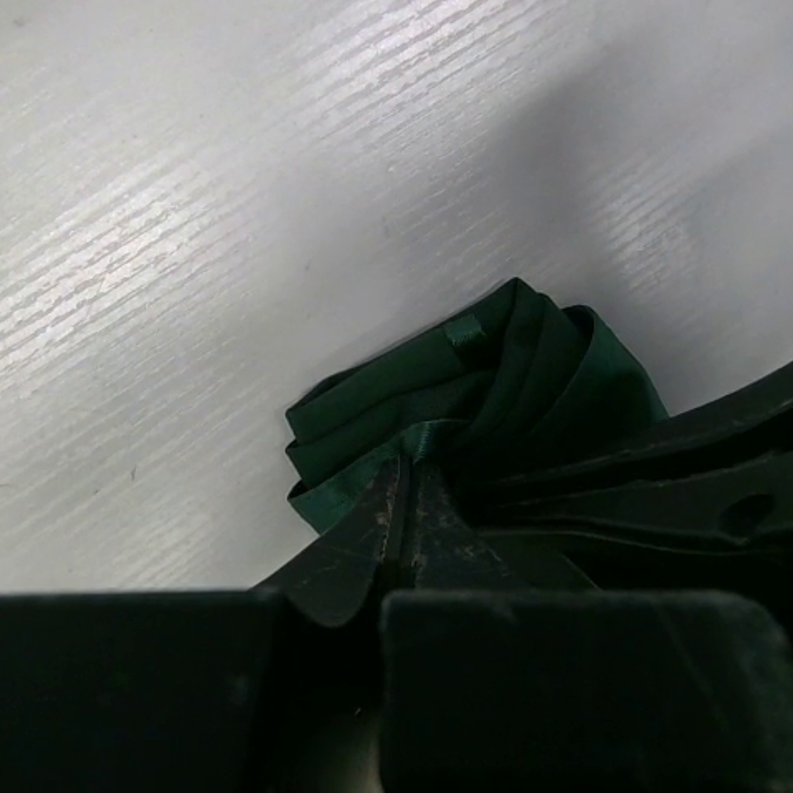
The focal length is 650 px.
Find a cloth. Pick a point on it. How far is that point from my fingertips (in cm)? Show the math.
Where the fingertips would meet: pixel (412, 475), depth ≈ 14.9 cm
Cloth: pixel (523, 385), depth ≈ 15.1 cm
Ahead = object depth - fingertip depth = 15.1 - 14.9 = 0.2 cm
Right of the fingertips ≈ 2.6 cm
Down from the fingertips ≈ -2.1 cm
Straight-line distance = sqrt(ahead^2 + right^2 + down^2) = sqrt(0.2^2 + 2.6^2 + (-2.1)^2) = 3.3 cm
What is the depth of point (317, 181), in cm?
14.8
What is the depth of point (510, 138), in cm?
15.5
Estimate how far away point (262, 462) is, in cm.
16.6
